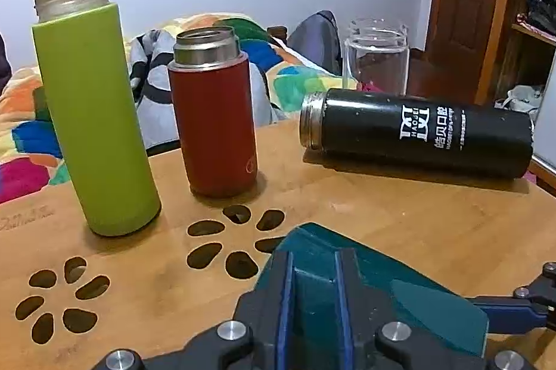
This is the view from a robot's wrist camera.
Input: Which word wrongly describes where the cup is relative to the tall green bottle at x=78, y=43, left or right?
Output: left
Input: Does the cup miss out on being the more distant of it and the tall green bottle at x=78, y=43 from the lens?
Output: no
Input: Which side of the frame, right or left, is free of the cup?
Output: left
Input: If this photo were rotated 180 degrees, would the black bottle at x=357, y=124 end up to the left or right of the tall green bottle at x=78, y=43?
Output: left
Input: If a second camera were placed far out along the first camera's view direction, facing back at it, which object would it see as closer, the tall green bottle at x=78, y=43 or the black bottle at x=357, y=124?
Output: the black bottle
